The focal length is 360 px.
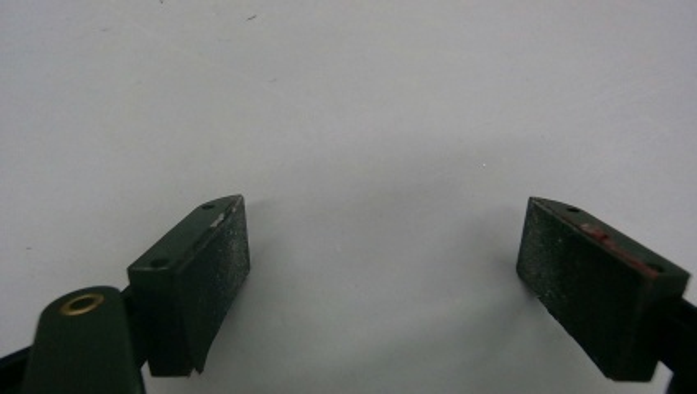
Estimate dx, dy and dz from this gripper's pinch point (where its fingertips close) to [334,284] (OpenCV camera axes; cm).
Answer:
(-1.4, 1.9, -0.7)

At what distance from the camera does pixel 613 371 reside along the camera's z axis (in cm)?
6.5

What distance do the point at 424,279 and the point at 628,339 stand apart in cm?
5.2

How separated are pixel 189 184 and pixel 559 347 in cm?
12.4

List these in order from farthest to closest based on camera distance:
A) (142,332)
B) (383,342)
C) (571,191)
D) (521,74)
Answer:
(521,74) > (571,191) > (383,342) > (142,332)

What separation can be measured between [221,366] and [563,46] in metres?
0.178

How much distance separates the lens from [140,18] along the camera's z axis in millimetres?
163

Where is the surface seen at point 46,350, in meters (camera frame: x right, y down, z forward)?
(-0.043, 0.022, 0.050)

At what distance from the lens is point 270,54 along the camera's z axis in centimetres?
15.1

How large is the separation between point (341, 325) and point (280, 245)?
3.1cm

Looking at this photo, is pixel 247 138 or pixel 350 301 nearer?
pixel 350 301

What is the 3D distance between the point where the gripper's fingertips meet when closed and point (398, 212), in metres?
0.008

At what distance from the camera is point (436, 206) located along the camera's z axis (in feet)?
0.386

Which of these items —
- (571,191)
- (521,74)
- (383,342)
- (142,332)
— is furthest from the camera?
(521,74)

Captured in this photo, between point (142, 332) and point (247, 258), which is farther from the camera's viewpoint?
point (247, 258)

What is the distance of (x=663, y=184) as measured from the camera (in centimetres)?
12.1

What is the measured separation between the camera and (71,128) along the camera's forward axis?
5.26 inches

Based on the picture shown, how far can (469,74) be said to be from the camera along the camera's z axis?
145 mm

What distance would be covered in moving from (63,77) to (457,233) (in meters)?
0.167

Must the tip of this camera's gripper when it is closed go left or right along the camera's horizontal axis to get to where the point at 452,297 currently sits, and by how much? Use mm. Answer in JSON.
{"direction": "right", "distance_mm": 21}

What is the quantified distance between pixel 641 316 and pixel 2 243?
0.169m

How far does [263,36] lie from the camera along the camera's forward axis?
15.7cm

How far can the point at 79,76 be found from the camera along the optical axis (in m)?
0.146

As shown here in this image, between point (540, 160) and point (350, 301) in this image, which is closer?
point (350, 301)

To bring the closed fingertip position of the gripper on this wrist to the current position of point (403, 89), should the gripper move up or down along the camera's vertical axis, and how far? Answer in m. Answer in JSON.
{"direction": "up", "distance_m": 0.050}

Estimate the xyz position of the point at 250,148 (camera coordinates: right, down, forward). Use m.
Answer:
(-0.035, -0.018, 0.129)

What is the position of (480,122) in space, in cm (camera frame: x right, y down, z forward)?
(5.0, -2.8, 13.4)
